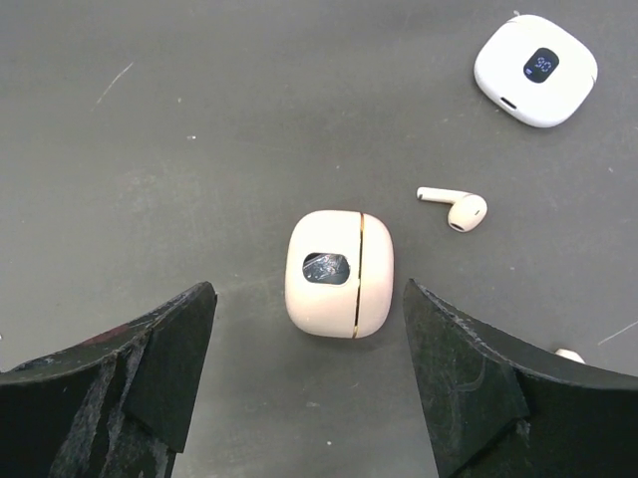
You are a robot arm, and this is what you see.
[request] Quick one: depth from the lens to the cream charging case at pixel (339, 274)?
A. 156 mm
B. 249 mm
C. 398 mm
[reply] A
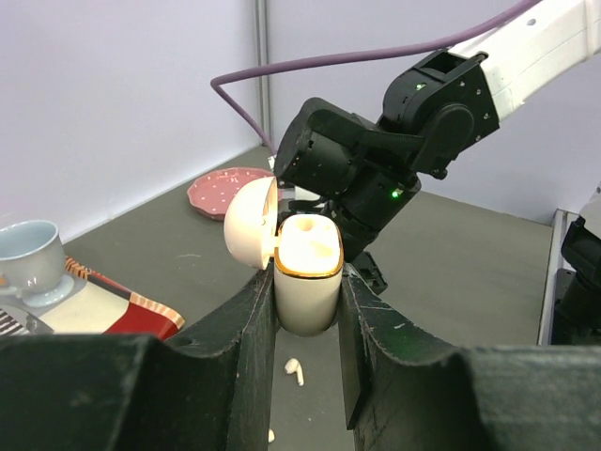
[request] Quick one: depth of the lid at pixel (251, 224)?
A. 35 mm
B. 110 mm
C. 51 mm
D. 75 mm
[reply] B
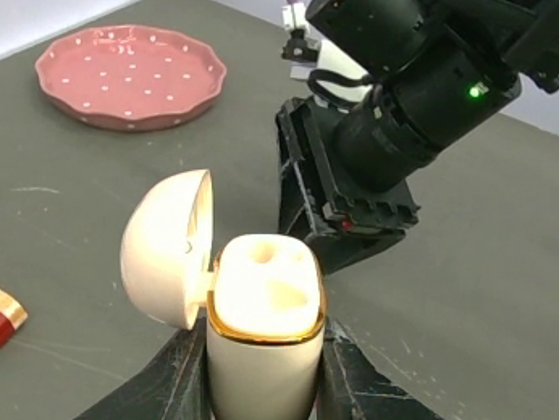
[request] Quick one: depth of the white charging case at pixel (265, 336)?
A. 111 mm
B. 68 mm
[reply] A
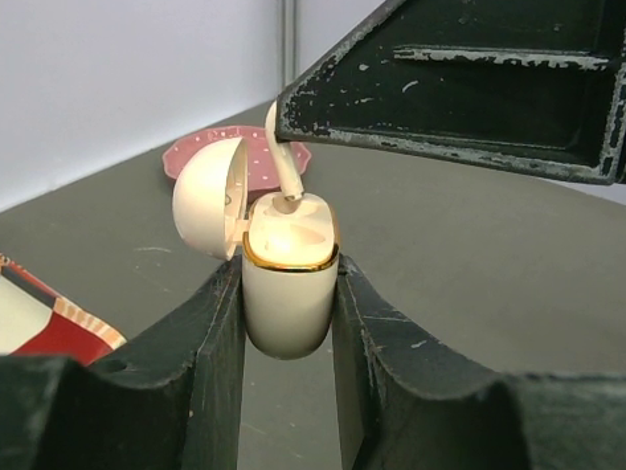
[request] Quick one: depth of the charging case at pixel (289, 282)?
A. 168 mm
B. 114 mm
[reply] B
